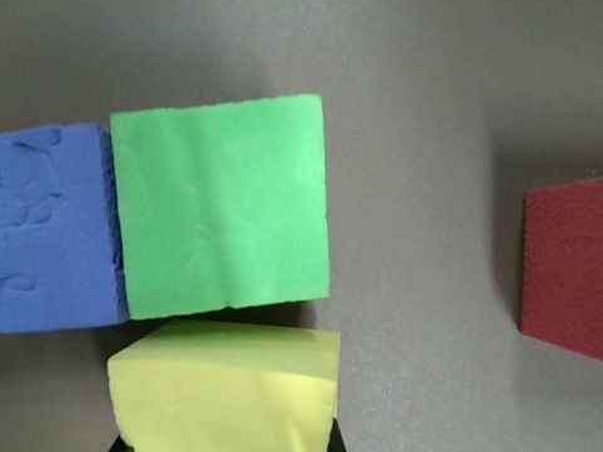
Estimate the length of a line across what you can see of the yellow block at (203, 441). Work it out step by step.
Physical span ~ 5.6 cm
Endpoints: (126, 441), (327, 441)
Span in the image = 327 - 126 = 201 px
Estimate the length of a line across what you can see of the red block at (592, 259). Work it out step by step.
Physical span ~ 5.9 cm
Endpoints: (592, 179), (592, 356)
Span in the image = 356 - 179 = 177 px
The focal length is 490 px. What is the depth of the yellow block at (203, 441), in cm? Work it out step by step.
Distance from the camera = focal length * physical span / span in the image = 490 * 5.6 / 201 = 13.7 cm
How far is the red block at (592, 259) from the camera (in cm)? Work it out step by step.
Distance from the camera = focal length * physical span / span in the image = 490 * 5.9 / 177 = 16.3 cm
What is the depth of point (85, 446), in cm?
20.2
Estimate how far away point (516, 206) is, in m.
0.20
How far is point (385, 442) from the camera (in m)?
0.20
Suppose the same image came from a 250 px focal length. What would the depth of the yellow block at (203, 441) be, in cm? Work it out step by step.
Distance from the camera = focal length * physical span / span in the image = 250 * 5.6 / 201 = 7.0 cm
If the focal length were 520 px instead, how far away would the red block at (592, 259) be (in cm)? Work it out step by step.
Distance from the camera = focal length * physical span / span in the image = 520 * 5.9 / 177 = 17.3 cm
